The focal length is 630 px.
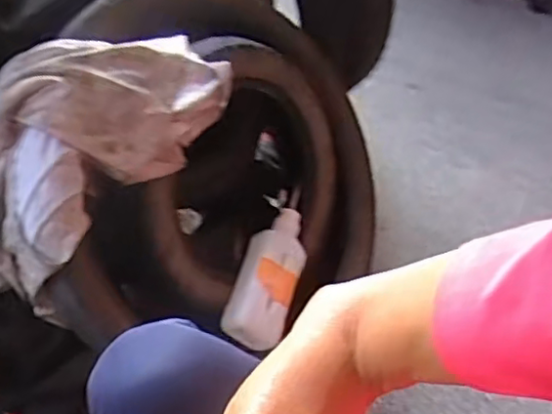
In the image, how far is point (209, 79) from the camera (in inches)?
31.85

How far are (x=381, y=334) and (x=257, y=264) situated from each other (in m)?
0.55

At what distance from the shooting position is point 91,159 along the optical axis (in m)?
0.70

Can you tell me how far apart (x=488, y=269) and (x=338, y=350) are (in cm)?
8.7

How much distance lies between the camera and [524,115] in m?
1.78

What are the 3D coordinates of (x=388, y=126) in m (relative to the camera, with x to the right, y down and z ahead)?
(0.240, -0.174, 1.541)

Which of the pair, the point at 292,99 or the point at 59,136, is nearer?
the point at 59,136

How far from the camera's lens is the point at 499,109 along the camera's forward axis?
1.80 metres

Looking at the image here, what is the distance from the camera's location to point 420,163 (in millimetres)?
1474

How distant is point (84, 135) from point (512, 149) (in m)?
1.21

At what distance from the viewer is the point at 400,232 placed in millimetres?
1285

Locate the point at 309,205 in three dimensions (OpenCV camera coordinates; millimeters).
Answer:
(46, 1, 1017)

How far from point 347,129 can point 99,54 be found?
1.674ft

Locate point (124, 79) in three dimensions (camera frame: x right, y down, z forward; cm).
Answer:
(-17.3, -14.4, 71.8)

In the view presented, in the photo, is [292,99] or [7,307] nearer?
[7,307]

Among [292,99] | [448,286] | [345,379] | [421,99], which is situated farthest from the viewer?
[421,99]

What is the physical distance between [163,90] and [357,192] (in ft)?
1.58

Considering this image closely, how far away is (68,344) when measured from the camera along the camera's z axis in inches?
29.19

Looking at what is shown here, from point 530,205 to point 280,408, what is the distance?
49.75 inches

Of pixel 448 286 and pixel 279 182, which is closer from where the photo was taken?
pixel 448 286

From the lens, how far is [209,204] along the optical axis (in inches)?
40.23

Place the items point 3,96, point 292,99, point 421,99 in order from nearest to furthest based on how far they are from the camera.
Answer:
point 3,96 → point 292,99 → point 421,99

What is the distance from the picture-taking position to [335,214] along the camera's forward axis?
3.610 ft
